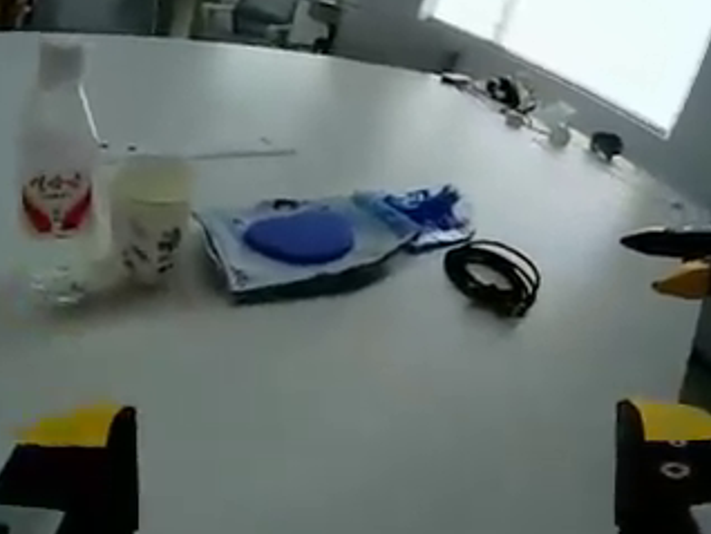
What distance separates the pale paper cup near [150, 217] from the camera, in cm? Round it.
29

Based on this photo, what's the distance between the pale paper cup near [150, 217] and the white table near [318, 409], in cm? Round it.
17

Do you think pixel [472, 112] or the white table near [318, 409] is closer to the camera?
white table near [318, 409]

